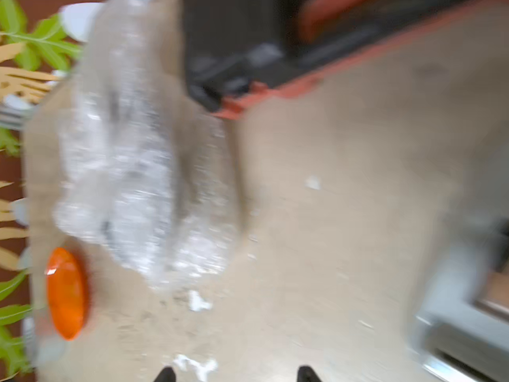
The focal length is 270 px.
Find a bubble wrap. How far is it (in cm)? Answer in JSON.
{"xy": [149, 200], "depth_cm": 20.9}
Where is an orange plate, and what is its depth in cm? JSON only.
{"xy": [65, 277], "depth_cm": 46.4}
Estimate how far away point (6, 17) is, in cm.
37.9
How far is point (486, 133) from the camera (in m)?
0.140
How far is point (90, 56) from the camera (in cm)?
20.6
